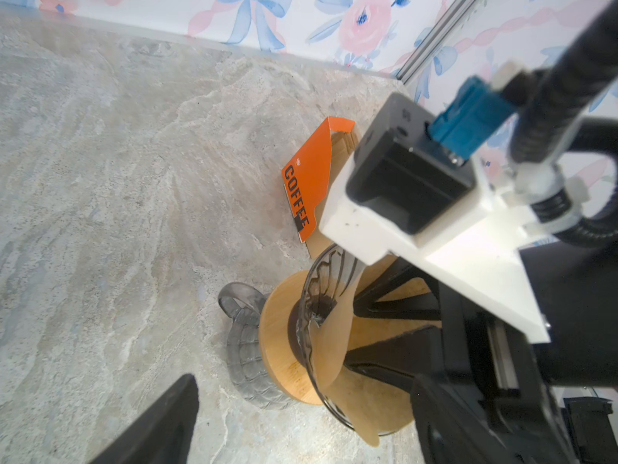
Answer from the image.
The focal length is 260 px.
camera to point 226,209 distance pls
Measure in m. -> 0.340
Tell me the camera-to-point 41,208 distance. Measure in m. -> 0.248
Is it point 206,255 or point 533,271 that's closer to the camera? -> point 533,271
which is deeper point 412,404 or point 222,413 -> point 222,413
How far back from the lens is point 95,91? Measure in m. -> 0.318
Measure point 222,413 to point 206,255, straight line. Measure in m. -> 0.155
